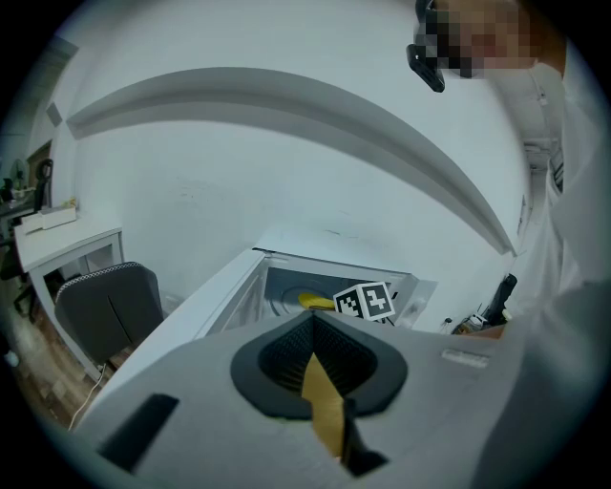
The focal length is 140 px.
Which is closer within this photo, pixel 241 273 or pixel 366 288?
pixel 241 273

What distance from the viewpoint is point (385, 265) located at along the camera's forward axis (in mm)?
326

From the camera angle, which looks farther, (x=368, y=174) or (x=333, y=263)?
(x=368, y=174)

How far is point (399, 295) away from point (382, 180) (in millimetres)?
517

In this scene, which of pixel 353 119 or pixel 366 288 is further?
pixel 353 119

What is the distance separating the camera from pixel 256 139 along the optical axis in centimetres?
49.1

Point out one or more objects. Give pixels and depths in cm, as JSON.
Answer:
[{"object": "marker cube", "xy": [367, 301], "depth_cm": 21.6}]

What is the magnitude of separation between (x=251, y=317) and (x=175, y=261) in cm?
63.0

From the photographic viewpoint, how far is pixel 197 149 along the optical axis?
461 mm

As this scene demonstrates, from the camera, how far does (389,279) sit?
30.1 cm

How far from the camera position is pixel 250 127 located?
1.554ft

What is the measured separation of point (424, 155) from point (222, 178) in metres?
0.926

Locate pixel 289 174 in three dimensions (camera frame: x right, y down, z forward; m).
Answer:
(-0.072, -0.277, 0.543)

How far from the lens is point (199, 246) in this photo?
556 millimetres

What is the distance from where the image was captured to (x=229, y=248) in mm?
577

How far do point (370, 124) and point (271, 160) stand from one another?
17.84 inches

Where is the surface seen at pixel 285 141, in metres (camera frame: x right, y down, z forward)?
(-0.088, -0.410, 0.508)

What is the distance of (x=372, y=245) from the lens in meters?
0.662
